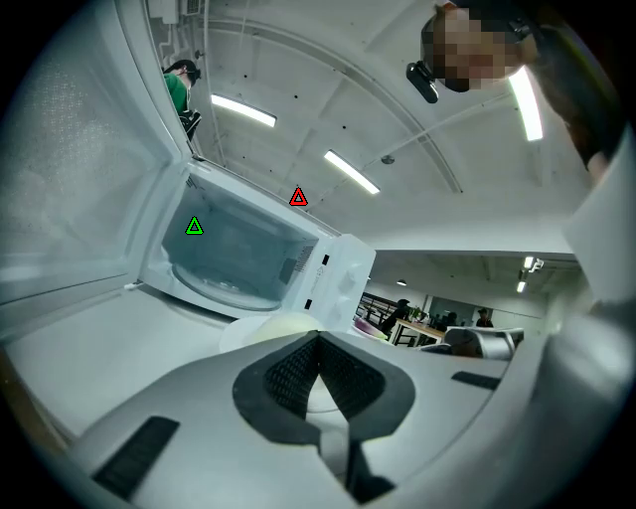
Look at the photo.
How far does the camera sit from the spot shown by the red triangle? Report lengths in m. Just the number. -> 5.65
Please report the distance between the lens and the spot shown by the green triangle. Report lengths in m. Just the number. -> 0.36
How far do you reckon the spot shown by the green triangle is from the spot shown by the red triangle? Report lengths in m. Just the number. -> 5.77
